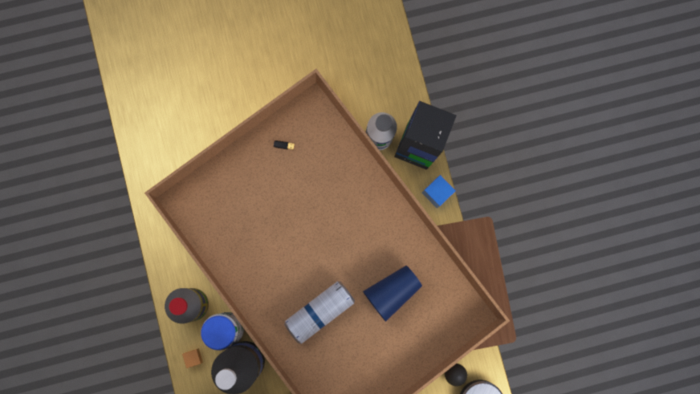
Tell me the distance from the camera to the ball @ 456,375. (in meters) About 1.44 m.
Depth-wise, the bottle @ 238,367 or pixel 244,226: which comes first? The bottle @ 238,367.
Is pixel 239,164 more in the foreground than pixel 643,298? Yes.
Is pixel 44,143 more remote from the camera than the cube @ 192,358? Yes.
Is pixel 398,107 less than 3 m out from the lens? Yes.
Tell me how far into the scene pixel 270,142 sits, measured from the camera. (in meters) About 1.52 m.
